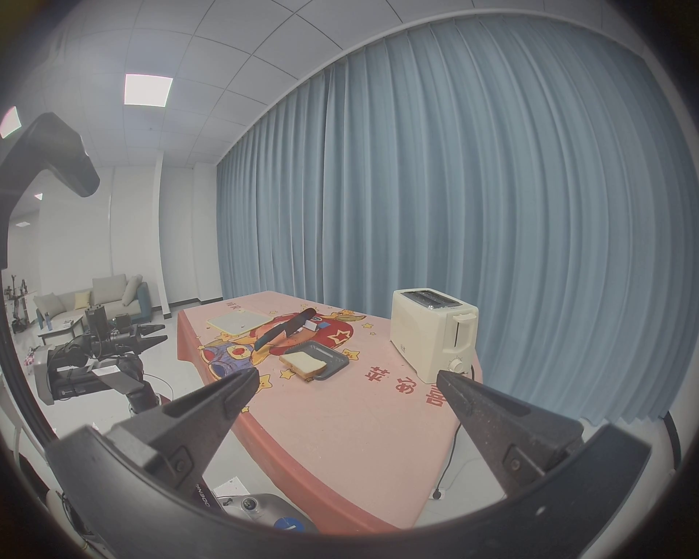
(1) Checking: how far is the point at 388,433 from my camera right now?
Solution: Roughly 0.245 m from the viewpoint.
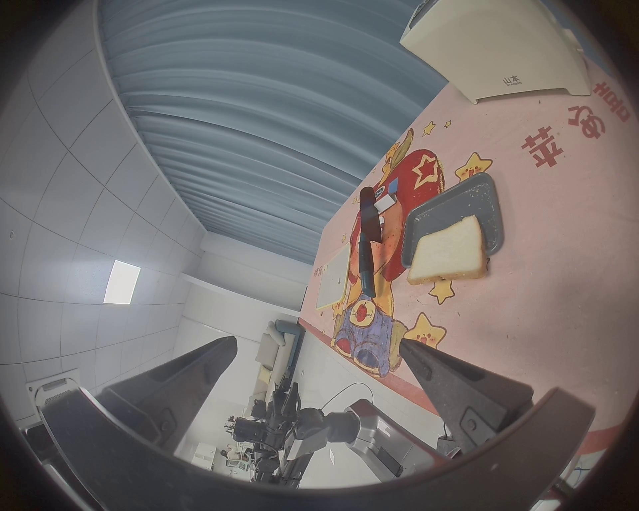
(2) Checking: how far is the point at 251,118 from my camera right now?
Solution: Roughly 0.886 m from the viewpoint.
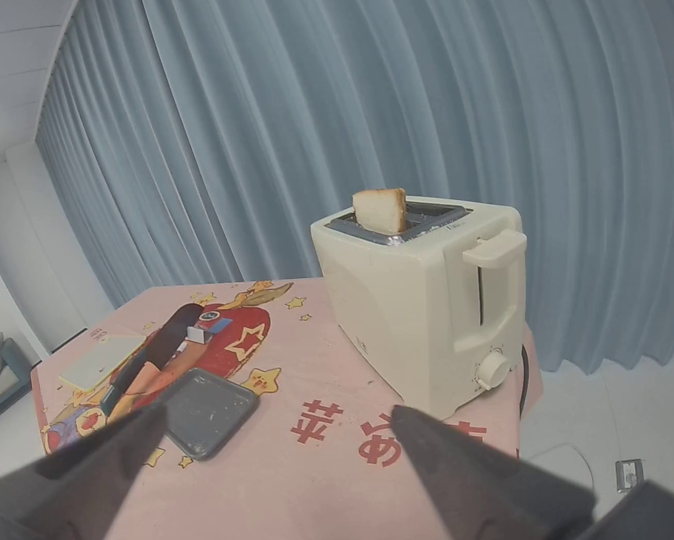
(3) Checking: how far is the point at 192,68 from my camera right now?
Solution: Roughly 0.899 m from the viewpoint.
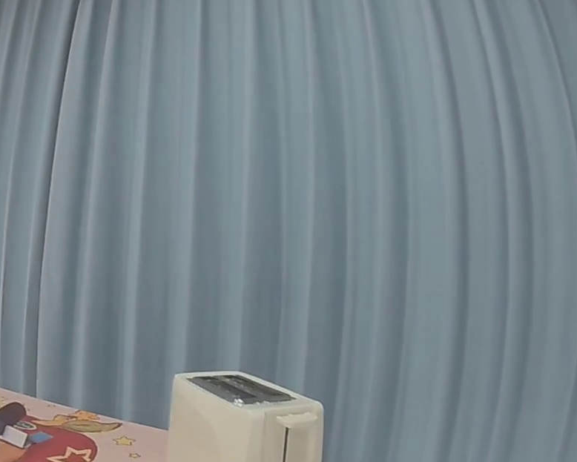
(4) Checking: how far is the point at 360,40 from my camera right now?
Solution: Roughly 1.261 m from the viewpoint.
